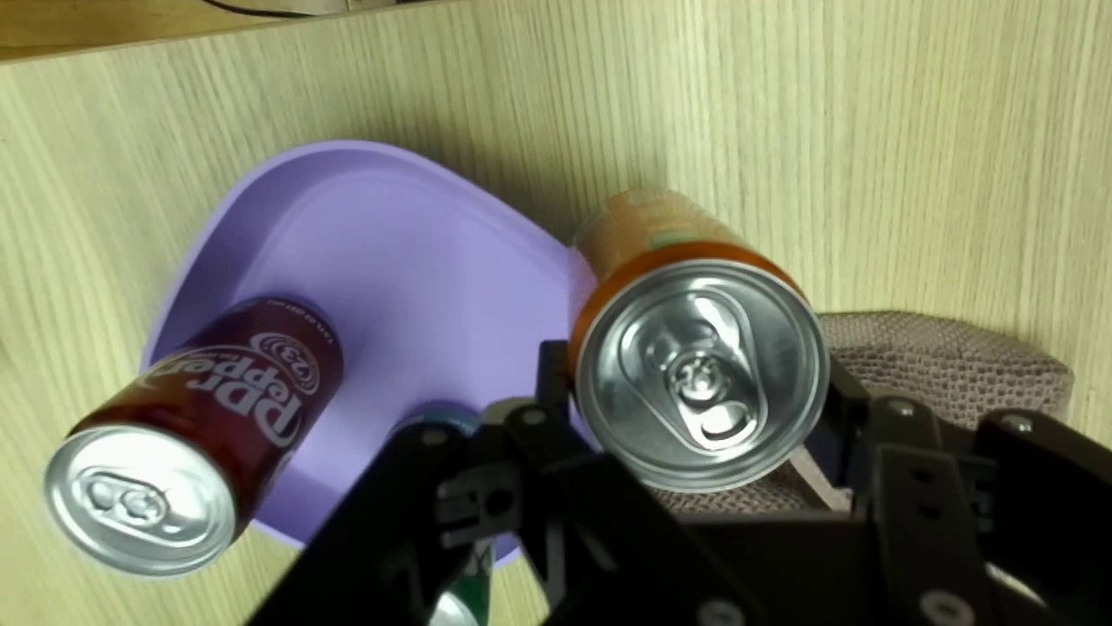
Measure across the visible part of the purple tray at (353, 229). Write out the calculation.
True span ≈ 12.5 cm
Edges: (256, 169), (423, 405)
Span in the image = sqrt((423 - 256)^2 + (405 - 169)^2) = 289 px
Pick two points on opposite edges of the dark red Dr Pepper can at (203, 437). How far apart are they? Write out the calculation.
True span ≈ 5.6 cm
Edges: (150, 367), (256, 507)
Span in the image = sqrt((256 - 150)^2 + (507 - 367)^2) = 176 px
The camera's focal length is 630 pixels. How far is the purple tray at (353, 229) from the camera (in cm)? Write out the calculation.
Depth = focal length * true span / span in the image = 630 * 12.5 / 289 = 27.2 cm
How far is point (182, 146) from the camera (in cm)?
25.2
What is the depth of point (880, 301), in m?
0.290
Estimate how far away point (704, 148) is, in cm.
26.2
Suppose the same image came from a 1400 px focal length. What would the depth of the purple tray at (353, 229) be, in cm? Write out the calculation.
Depth = focal length * true span / span in the image = 1400 * 12.5 / 289 = 60.6 cm
